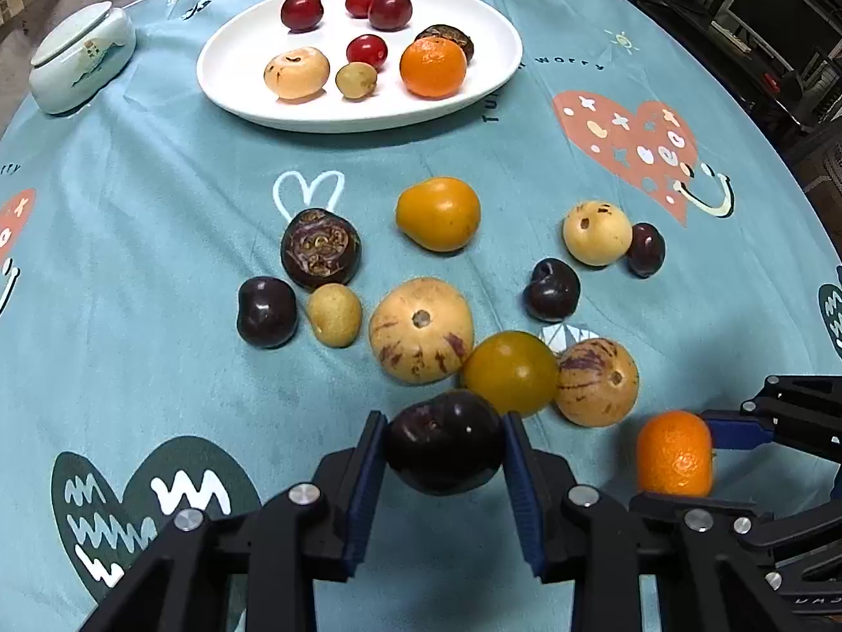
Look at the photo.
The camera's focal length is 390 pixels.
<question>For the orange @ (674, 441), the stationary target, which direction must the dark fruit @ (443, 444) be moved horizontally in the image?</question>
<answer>right</answer>
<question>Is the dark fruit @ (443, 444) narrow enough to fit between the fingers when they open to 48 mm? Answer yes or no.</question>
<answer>yes</answer>
